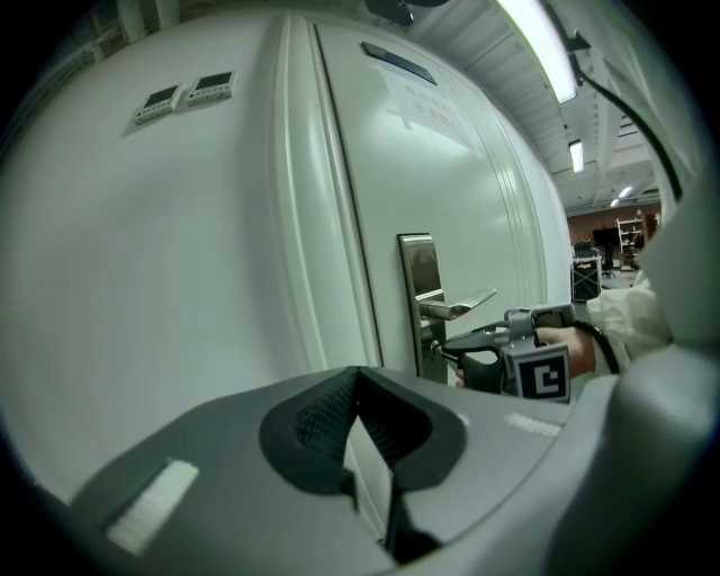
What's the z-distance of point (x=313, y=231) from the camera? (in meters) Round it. Roughly 0.19 m
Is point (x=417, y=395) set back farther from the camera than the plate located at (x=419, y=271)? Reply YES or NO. NO
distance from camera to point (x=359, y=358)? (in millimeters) Roughly 219 mm
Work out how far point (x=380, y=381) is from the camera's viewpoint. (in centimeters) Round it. Roughly 9 cm
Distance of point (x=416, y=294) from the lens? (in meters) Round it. Roughly 0.25 m
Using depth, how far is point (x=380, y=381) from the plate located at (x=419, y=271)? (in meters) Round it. Roughly 0.20 m
